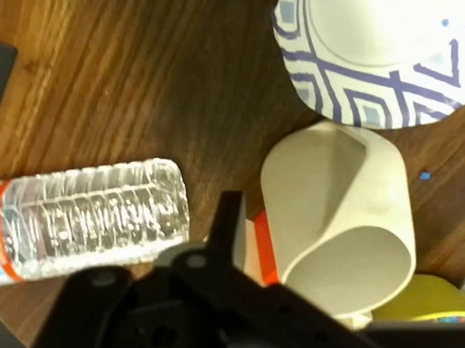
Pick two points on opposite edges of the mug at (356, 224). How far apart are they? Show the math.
Physical size: about 9.0 cm
Edge pixels: (267, 224), (413, 224)
Apparent size = 413 - 267 = 146 px
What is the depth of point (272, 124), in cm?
34.8
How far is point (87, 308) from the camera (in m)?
0.10
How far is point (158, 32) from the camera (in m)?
0.29
